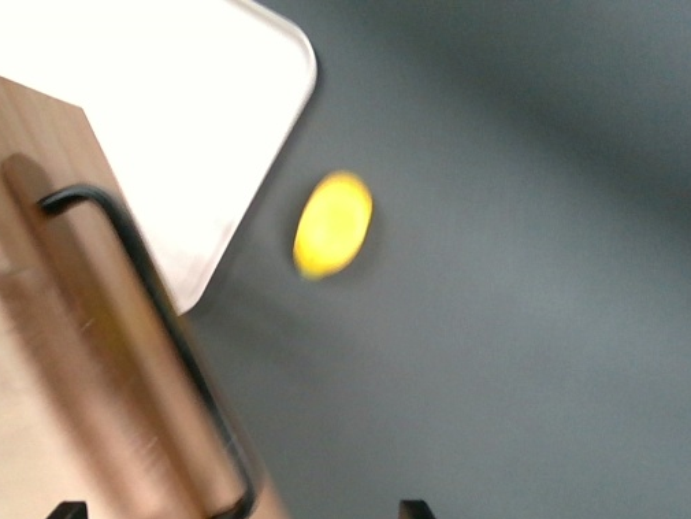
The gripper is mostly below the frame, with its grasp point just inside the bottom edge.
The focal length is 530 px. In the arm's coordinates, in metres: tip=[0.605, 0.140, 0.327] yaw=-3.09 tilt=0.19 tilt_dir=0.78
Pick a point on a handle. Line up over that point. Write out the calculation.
Handle: at (54, 204)
Where the gripper would land: (314, 293)
Gap right in the picture: about -0.072 m
Gap up in the picture: about 0.089 m
Picture right, in the arm's axes = (cos(yaw), sin(yaw)) = (cos(-3.09), sin(-3.09)) = (-0.999, -0.052)
Picture up, in the arm's axes = (-sin(yaw), cos(yaw)) = (0.052, -0.999)
Move = gap right * picture right + gap up * picture up = -0.072 * (-0.999, -0.052) + 0.089 * (0.052, -0.999) = (0.077, -0.085) m
Target = tip + move = (0.605, 0.140) + (0.077, -0.085) = (0.682, 0.055) m
Length of the move = sqrt(0.077^2 + (-0.085)^2) = 0.115 m
Lined up to begin with (within 0.02 m)? 0.115 >= 0.02, so no
